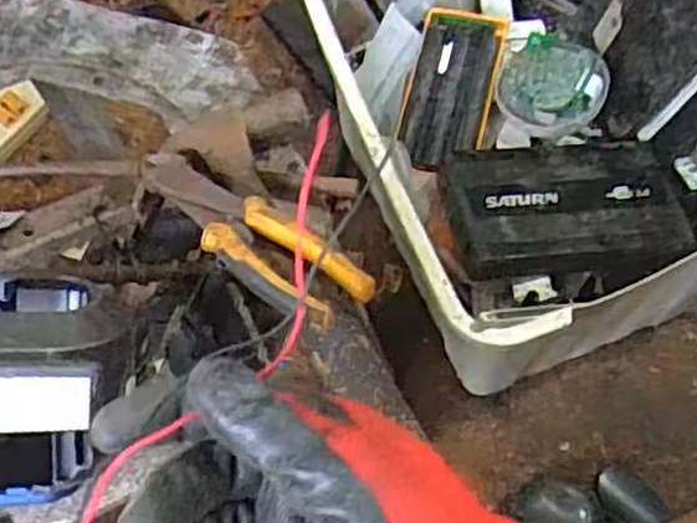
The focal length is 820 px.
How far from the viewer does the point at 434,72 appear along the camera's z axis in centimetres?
74.4

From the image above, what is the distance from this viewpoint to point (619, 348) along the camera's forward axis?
849 millimetres

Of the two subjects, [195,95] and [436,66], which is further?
[436,66]

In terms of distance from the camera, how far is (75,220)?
91.7 cm

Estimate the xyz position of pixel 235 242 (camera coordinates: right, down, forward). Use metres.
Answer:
(-0.063, -0.010, 0.456)

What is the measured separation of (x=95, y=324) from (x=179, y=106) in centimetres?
23.4

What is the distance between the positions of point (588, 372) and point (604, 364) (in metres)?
0.02

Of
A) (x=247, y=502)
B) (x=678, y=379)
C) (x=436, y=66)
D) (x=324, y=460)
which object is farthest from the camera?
(x=678, y=379)

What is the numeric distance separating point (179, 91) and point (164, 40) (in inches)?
1.90

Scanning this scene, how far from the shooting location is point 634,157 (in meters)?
0.70

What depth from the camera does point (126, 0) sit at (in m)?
1.08

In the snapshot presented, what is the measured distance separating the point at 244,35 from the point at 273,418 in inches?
33.54

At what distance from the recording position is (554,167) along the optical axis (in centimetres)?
68.3

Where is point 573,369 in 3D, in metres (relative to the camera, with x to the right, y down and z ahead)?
(0.230, 0.111, 0.848)

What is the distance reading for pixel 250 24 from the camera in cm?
104.0

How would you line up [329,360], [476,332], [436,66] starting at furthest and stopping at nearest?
[436,66]
[476,332]
[329,360]

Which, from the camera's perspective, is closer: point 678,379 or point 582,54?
point 582,54

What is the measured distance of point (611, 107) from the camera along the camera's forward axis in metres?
0.73

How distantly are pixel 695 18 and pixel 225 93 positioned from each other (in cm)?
36.2

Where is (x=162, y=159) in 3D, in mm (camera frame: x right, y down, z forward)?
(-117, -64, 516)

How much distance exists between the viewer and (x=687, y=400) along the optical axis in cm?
81.2

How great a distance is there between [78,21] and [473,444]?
0.55m
